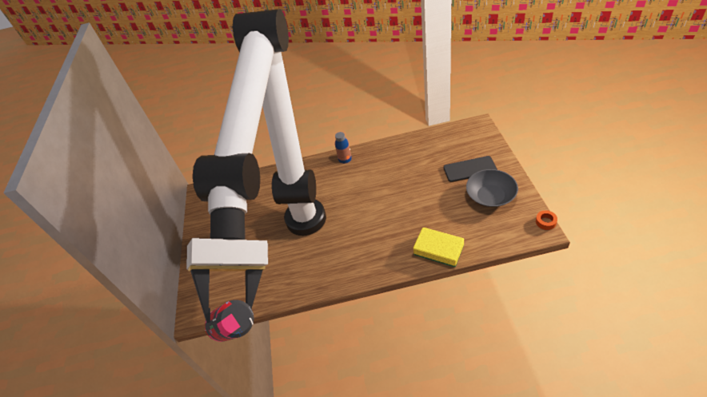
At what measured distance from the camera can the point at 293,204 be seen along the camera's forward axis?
1235 mm

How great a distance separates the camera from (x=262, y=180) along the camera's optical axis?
1.475 metres

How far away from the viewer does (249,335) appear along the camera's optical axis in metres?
1.812

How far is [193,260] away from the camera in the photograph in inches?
30.70

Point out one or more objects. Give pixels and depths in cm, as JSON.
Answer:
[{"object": "phone", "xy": [468, 168], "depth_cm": 136.8}, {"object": "bowl", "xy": [492, 188], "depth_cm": 130.9}, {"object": "jar", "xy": [229, 321], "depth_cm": 74.1}]

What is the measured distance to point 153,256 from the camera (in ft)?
3.751

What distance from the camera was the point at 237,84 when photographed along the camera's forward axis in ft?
3.055

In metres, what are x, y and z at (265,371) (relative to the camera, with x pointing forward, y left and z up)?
(1.935, 0.370, -0.729)

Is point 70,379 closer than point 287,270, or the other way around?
point 287,270

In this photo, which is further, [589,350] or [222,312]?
[589,350]

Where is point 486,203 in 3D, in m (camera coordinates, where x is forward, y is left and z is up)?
(1.277, -0.370, -0.013)

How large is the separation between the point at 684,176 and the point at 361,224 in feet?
6.699

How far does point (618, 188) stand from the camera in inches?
95.17

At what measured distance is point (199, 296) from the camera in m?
0.786

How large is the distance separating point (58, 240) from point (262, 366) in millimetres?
1260

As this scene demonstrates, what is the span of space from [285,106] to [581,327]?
5.346 feet

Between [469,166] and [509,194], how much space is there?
15.5cm

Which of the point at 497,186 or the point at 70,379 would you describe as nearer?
the point at 497,186
